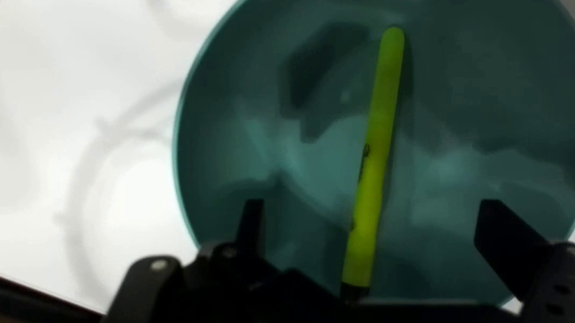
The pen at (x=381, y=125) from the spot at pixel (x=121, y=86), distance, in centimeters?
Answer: 13.2 centimeters.
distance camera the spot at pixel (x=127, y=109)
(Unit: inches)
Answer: 8.1 inches.
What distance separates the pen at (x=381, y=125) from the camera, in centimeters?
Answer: 19.0 centimeters.
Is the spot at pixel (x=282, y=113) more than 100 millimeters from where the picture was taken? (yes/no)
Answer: Yes.
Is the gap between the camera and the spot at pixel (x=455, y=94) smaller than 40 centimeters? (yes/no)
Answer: Yes.
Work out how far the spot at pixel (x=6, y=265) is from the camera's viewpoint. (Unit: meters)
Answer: 0.231 meters.
